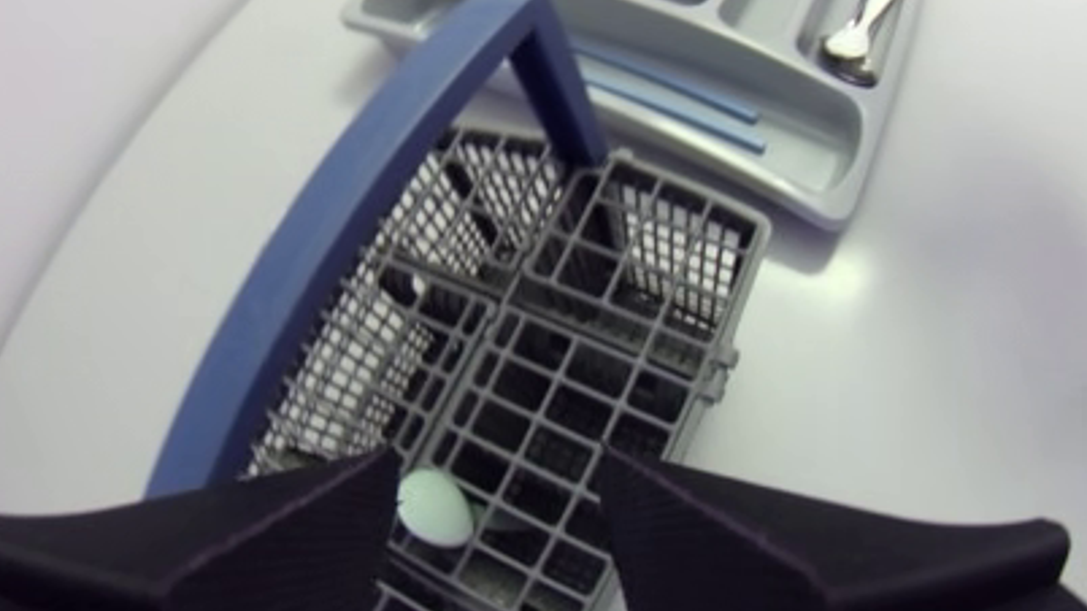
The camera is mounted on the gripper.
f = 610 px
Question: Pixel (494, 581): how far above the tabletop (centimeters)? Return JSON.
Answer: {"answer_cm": 11.8}

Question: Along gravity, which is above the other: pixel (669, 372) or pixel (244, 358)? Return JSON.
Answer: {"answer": "pixel (244, 358)"}

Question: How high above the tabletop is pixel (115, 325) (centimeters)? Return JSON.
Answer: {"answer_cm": 0.0}

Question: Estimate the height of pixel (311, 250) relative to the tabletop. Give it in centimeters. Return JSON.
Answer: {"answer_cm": 21.8}

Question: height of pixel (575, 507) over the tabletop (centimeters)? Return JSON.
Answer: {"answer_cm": 12.0}

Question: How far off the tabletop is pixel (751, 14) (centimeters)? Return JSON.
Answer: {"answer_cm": 1.8}

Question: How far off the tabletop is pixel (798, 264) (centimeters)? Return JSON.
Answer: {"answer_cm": 0.0}

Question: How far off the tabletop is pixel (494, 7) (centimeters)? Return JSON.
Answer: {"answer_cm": 20.9}

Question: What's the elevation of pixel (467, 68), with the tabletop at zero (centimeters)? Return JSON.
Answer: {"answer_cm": 21.2}

